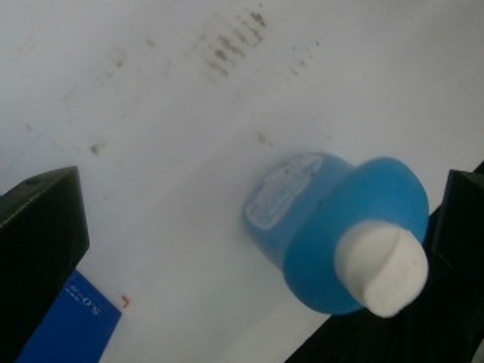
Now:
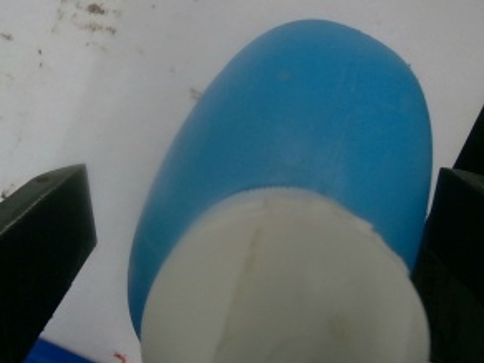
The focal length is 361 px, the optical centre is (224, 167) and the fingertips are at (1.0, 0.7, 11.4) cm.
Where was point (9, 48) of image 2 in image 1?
[148, 50]
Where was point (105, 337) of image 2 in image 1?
[120, 280]
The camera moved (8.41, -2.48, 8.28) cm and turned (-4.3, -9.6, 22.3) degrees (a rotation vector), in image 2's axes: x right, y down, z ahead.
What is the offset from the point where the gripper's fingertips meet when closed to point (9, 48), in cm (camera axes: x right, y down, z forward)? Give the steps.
In image 1: (148, 50)
Lens distortion: small
With the camera's turn undone = (148, 50) rotated by (4.3, 9.6, -22.3) degrees = (164, 50)
Shift in x = 164 - 9 = 155 px
Pixels from centre = 164 - 224 = -60 px
Depth = (focal length * move right - pixels from centre * move ahead) / shift = (361 * 8.41 - (-60) * 8.28) / 155 = (3036.01 - (-496.8)) / 155 = 3532.81 / 155 = 22.8 cm
Right of the camera = (x - centre x) * depth / focal length = (9 - 224) * 22.8 / 361 = -13.6 cm
Down from the camera = (y - centre y) * depth / focal length = (48 - 167) * 22.8 / 361 = -7.5 cm
Offset = (right, down, depth) - fingertips = (-13.6, -7.5, 22.8) - (1.0, 0.7, 11.4) = (-14.6, -8.2, 11.4) cm
If I closed now, would that point be between the fingertips? no
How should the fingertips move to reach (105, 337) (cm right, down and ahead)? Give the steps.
In image 1: (120, 280)
Lens distortion: small
With the camera's turn undone = (120, 280) rotated by (4.3, 9.6, -22.3) degrees = (226, 267)
Shift in x = 226 - 105 = 121 px
Pixels from centre = 226 - 224 = 2 px
Depth = (focal length * move right - pixels from centre * move ahead) / shift = (361 * 8.41 - 2 * 8.28) / 121 = (3036.01 - 16.56) / 121 = 3019.45 / 121 = 25.0 cm
Right of the camera = (x - centre x) * depth / focal length = (105 - 224) * 25.0 / 361 = -8.2 cm
Down from the camera = (y - centre y) * depth / focal length = (337 - 167) * 25.0 / 361 = 11.8 cm
Offset = (right, down, depth) - fingertips = (-8.2, 11.8, 25.0) - (1.0, 0.7, 11.4) = (-9.2, 11.1, 13.6) cm
If I closed now, would that point be between the fingertips? no
